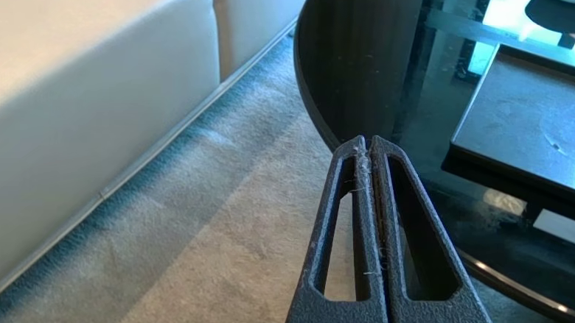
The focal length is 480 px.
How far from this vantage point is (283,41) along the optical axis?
1473 millimetres

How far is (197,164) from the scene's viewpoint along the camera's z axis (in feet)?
3.717

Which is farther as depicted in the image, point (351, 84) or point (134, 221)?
point (134, 221)

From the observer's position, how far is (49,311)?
0.871 metres

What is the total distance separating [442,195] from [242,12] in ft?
2.388

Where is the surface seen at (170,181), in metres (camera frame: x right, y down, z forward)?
(-0.259, 0.047, 1.096)

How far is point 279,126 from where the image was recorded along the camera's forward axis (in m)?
1.216

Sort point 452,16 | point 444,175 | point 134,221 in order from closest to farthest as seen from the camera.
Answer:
point 444,175 < point 452,16 < point 134,221

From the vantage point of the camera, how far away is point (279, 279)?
909 mm

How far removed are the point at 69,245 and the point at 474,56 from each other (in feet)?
2.673

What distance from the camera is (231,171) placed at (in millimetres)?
1111

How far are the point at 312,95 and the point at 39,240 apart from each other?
0.510m

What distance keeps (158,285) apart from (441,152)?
608 mm

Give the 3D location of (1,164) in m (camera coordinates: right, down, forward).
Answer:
(-0.375, 0.005, 0.664)

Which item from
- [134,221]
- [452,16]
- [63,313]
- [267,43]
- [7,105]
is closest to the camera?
[7,105]

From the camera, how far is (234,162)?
1130 mm

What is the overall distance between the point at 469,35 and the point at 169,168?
2.343ft

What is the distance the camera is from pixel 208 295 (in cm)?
88.5

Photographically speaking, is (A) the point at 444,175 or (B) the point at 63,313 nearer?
(A) the point at 444,175

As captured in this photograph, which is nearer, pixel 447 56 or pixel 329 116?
pixel 329 116

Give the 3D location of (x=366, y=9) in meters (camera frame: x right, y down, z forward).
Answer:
(0.120, -0.232, 0.744)

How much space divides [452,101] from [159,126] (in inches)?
23.02

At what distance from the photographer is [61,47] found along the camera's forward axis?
27.72 inches
